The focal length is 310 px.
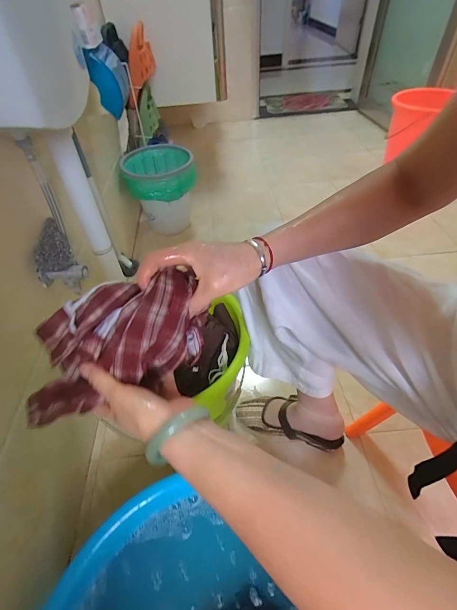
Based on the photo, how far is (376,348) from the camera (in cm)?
44.3

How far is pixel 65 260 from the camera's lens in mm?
573

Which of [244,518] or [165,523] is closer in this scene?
[244,518]

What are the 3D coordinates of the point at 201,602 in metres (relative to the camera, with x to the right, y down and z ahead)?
(-0.039, 0.423, 0.439)

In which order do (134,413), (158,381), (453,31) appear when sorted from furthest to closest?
(453,31) → (158,381) → (134,413)

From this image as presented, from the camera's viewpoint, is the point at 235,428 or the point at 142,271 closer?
the point at 142,271

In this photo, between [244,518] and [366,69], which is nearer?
[244,518]

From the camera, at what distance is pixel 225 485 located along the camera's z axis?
8.97 inches

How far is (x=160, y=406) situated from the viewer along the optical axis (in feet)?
0.94

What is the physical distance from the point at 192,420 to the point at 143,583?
367 millimetres

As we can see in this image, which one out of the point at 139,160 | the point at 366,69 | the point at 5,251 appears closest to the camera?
the point at 5,251

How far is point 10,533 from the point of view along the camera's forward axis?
1.543ft

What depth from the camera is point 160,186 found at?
105.5 cm

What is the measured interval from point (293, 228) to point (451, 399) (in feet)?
0.94

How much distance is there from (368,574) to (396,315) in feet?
1.12

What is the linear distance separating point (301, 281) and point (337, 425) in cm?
36.7

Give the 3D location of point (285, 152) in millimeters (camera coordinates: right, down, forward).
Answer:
(321, -858, 1729)

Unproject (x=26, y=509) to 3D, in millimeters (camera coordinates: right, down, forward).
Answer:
(-324, 328, 495)

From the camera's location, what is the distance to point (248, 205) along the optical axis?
4.668ft

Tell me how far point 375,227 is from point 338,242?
4.8 cm

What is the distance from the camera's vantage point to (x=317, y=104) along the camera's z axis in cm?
215.3

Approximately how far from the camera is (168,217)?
1.23m

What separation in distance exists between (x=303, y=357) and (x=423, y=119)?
1373 mm
